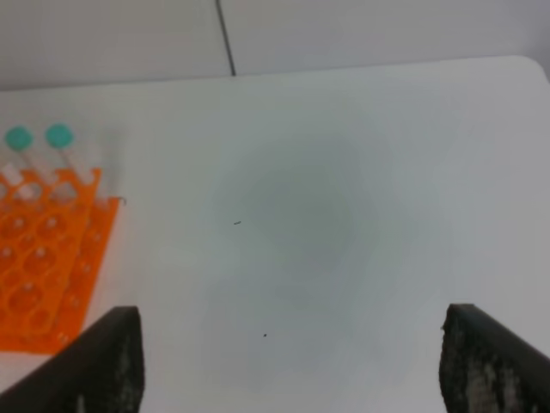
viewer distance to the point at (525, 282):
44.6 cm.
distance from camera to the point at (230, 292):
46.6 cm.
rack position in the image:
(42, 267)
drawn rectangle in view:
NO.
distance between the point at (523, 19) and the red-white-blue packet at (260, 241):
Red-white-blue packet not visible.
